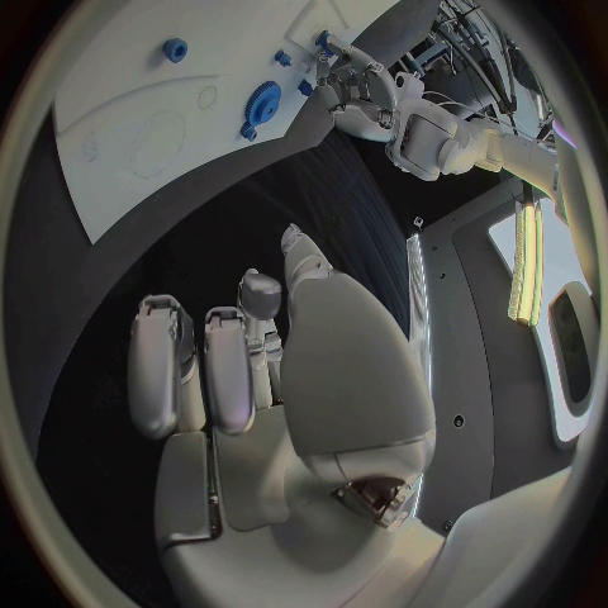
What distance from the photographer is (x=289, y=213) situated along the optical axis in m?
0.866

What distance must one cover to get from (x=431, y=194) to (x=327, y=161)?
7.892 feet

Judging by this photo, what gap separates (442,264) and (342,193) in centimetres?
178.4

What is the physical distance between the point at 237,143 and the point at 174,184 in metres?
0.115

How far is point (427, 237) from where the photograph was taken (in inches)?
99.84

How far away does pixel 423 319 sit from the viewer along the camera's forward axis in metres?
1.781

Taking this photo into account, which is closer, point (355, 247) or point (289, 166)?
point (289, 166)

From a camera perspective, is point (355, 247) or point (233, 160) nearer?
point (233, 160)

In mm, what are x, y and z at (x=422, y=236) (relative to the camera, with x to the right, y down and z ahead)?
(2348, -1030, 2675)

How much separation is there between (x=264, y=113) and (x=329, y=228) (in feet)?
3.246

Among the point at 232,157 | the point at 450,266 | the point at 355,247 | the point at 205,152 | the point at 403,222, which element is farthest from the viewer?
the point at 403,222

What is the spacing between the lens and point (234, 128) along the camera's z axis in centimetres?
18.6

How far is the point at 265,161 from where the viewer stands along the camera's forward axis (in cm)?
38.9

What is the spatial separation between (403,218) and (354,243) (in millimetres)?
2240

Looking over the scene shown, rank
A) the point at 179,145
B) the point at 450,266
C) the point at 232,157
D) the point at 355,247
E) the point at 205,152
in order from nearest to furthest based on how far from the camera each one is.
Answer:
1. the point at 179,145
2. the point at 205,152
3. the point at 232,157
4. the point at 355,247
5. the point at 450,266

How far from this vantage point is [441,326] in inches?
59.79

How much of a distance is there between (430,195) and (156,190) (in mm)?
3660

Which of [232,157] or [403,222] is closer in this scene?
[232,157]

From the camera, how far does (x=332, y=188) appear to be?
1.277 metres

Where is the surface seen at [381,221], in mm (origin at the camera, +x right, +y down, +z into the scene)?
(1100, -883, 2031)

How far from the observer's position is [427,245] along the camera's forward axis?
7.971ft

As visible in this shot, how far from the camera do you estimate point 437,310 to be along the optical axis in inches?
65.18

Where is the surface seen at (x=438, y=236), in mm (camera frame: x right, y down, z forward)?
(2380, -920, 2259)
